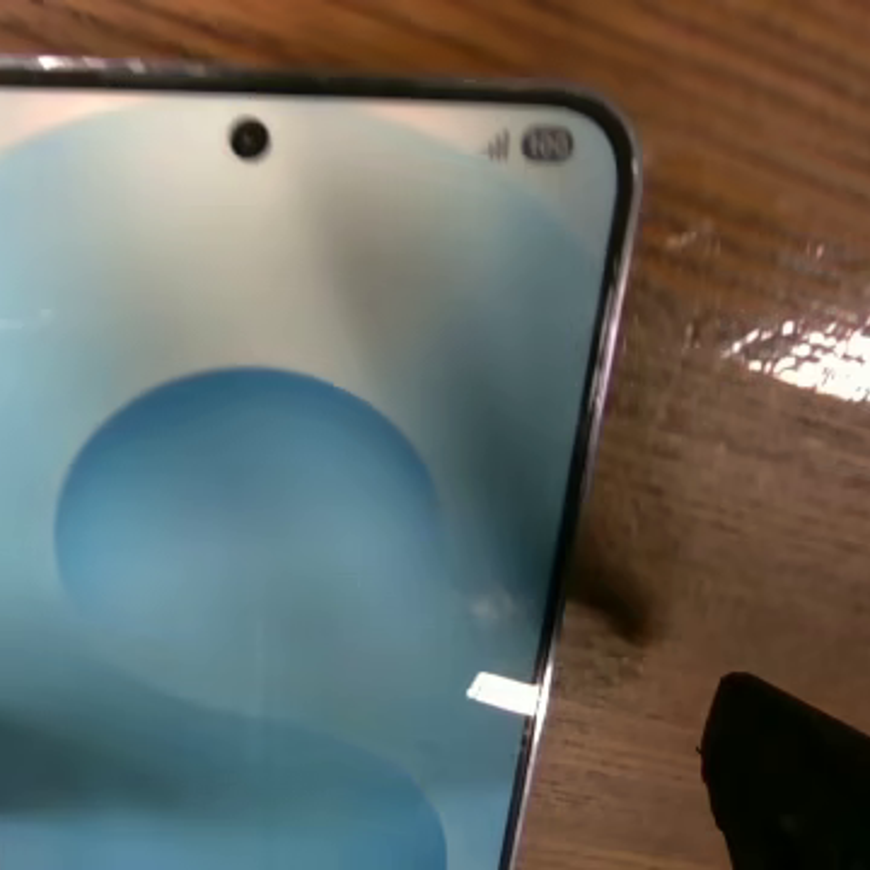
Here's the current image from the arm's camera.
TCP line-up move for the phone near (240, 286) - left by 0.8 cm, then up by 5.2 cm
